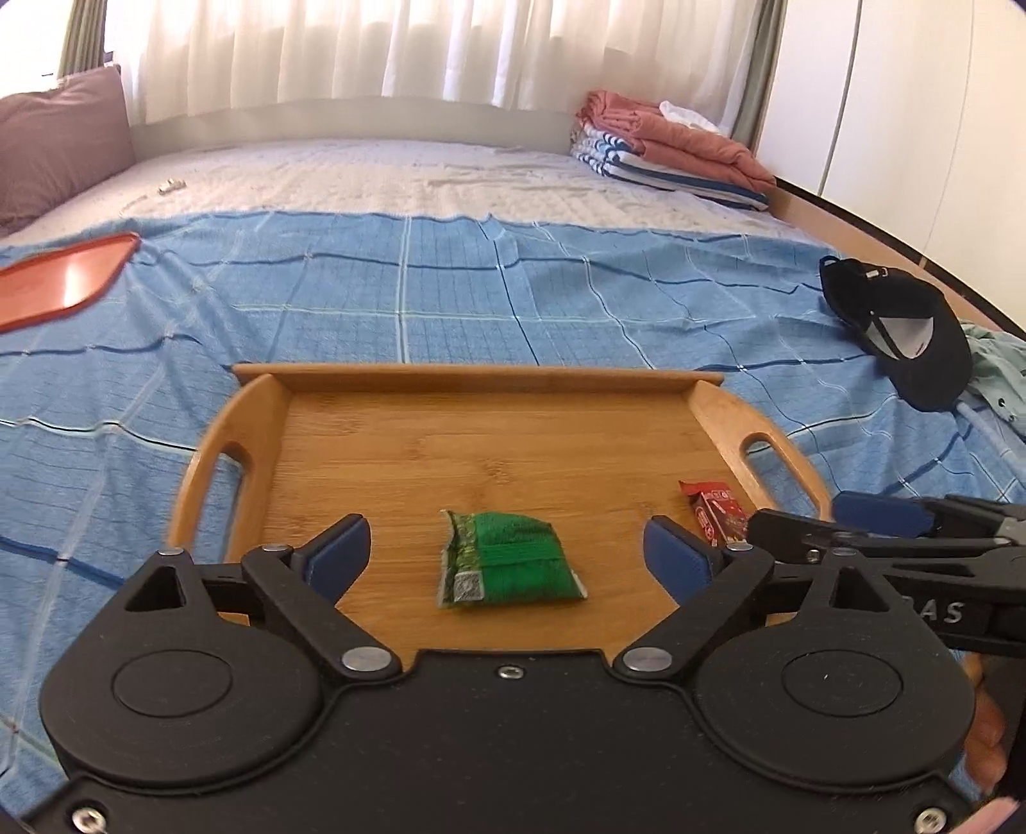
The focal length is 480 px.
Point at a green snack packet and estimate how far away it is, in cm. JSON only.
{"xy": [509, 558], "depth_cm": 20.7}
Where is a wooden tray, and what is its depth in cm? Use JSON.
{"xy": [487, 410], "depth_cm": 31.5}
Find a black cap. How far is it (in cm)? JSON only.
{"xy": [898, 320], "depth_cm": 56.9}
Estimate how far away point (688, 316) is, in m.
0.51
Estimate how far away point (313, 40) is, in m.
1.04
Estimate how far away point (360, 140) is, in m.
1.23
